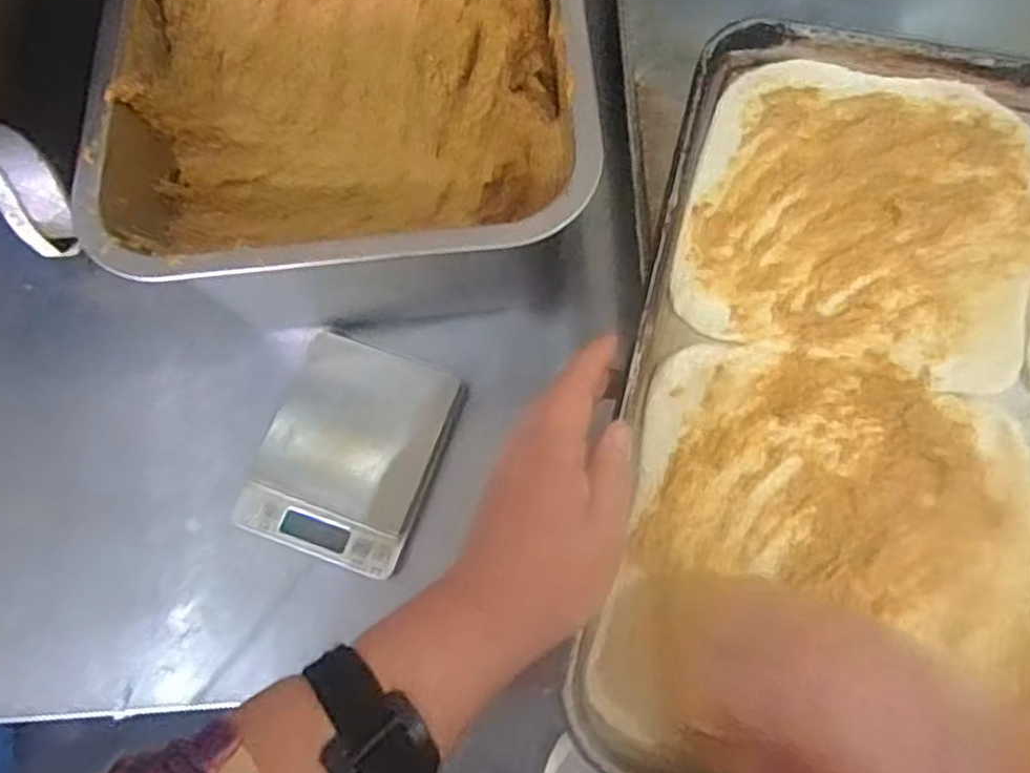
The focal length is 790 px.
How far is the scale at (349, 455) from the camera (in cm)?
48.1
